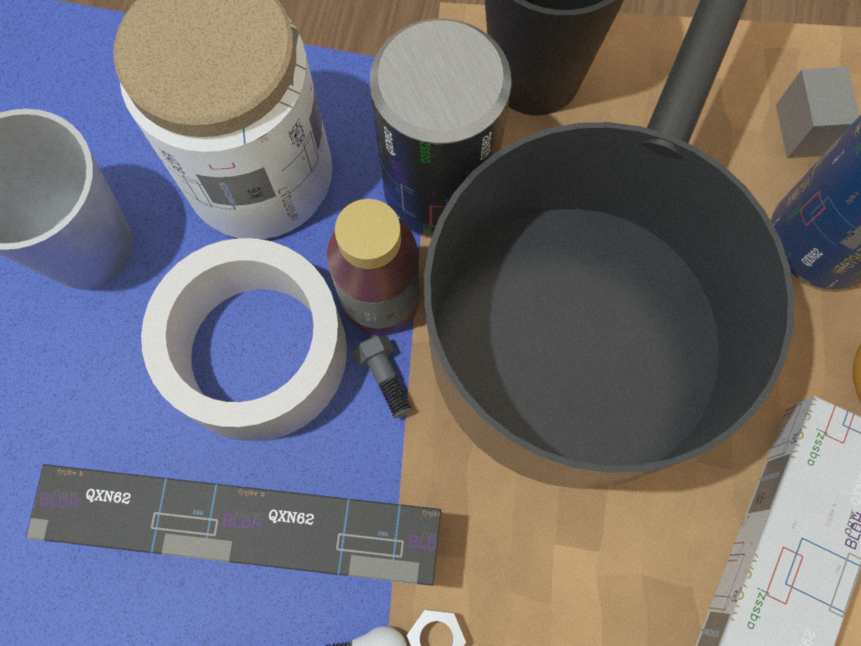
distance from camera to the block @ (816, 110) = 48 cm
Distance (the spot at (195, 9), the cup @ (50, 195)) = 16 cm
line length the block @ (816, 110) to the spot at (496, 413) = 25 cm
